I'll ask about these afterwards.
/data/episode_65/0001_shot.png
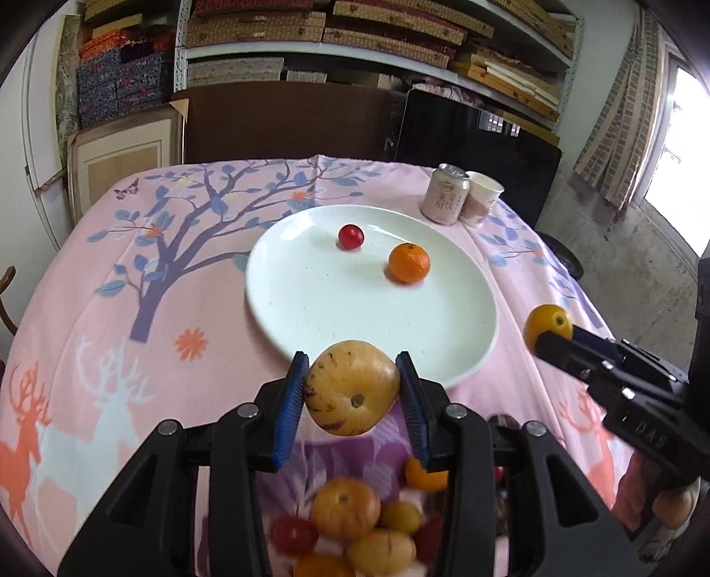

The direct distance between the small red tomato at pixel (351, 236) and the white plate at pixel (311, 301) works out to 0.10 m.
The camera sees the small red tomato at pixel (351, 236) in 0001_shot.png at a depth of 0.31 m.
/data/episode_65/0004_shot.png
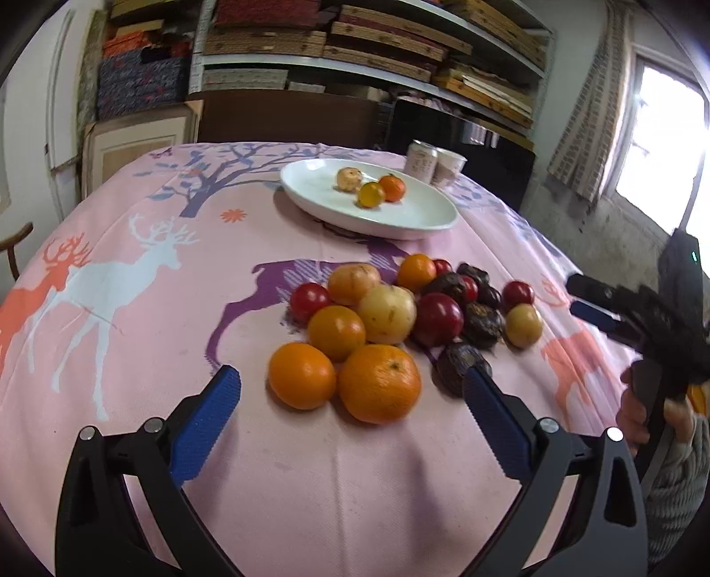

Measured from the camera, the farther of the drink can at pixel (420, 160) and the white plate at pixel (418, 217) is the drink can.
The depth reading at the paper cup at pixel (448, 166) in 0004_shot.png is 0.52 m.
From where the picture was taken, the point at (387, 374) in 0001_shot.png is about 0.10 m away.
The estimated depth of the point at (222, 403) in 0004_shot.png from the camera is 0.09 m.
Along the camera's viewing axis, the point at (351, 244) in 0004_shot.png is 0.29 m out.
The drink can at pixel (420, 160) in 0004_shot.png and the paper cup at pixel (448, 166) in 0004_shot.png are 0.07 m apart.
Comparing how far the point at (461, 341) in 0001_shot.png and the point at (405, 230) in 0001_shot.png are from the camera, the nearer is the point at (461, 341) in 0001_shot.png.
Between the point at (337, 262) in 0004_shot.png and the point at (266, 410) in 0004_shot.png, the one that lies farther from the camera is the point at (337, 262) in 0004_shot.png.
